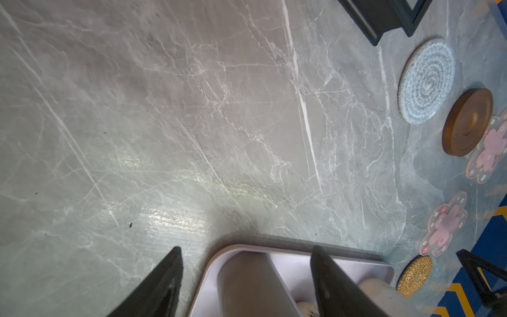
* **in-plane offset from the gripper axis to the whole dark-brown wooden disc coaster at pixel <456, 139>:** Right 14.0 in and down 1.0 in.
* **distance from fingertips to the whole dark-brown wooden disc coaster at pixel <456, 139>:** 16.4 in.
